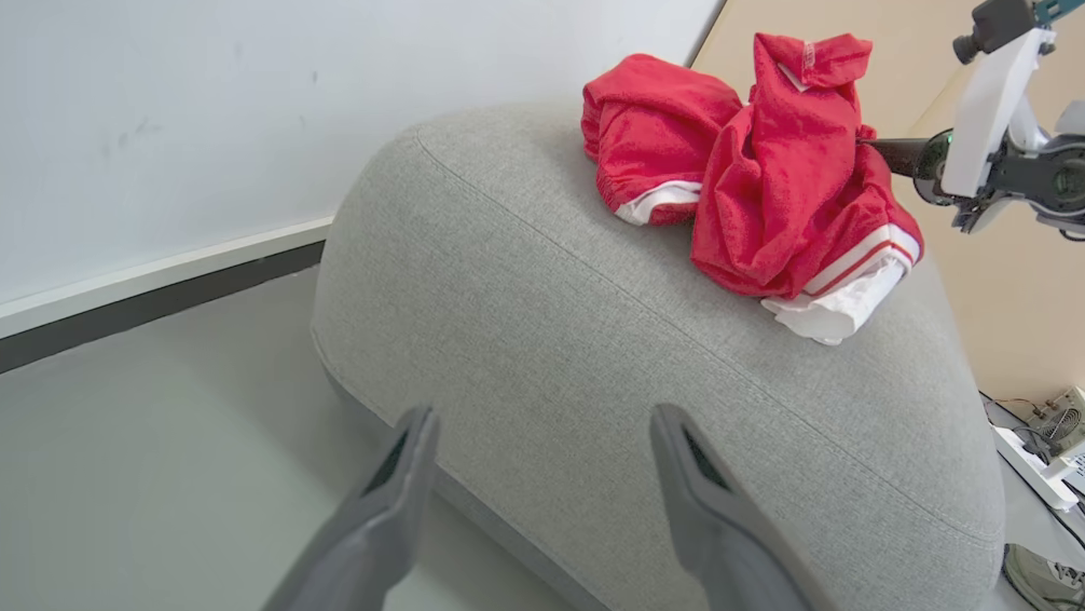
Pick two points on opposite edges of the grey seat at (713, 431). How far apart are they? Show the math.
Actual size ≈ 53.3 cm
Edges: (323, 252), (1000, 563)
Size in the image = √((1000 − 323)² + (563 − 252)²) = 745 px
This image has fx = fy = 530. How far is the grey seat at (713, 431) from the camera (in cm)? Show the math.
Depth = focal length × actual size ÷ size in the image = 530 × 53.3 ÷ 745 = 37.9 cm
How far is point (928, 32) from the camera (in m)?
1.16
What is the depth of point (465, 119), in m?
0.41
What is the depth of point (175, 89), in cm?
43.9
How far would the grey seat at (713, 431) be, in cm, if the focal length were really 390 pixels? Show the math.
Depth = focal length × actual size ÷ size in the image = 390 × 53.3 ÷ 745 = 27.9 cm
